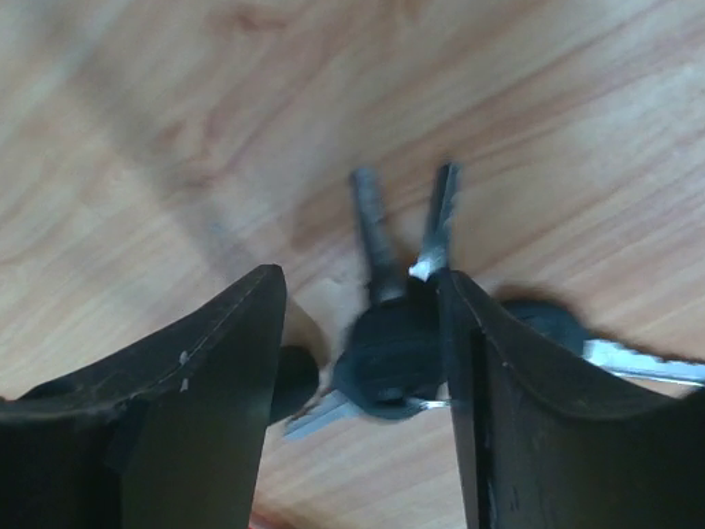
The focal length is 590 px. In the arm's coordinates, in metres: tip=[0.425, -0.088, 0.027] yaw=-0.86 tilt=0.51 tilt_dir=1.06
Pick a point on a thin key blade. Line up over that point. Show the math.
Thin key blade: pixel (437, 232)
Going straight down, the gripper lands at: (370, 262)
Gap right in the picture ≈ 0.018 m
Gap up in the picture ≈ 0.010 m
Picture right, in the arm's axes = (cos(yaw), sin(yaw)) = (cos(-0.86), sin(-0.86)) = (0.652, -0.758)
Picture up, in the arm's axes = (-sin(yaw), cos(yaw)) = (0.758, 0.652)
Move = gap right × picture right + gap up × picture up = 0.018 × (0.652, -0.758) + 0.010 × (0.758, 0.652) = (0.019, -0.007) m
Target = tip + move = (0.425, -0.088) + (0.019, -0.007) = (0.444, -0.095) m
Length of the move = √(0.019² + (-0.007)²) = 0.02025 m
Lined up before the move (within 0.02 m)? 0.02025 ≥ 0.02, so no
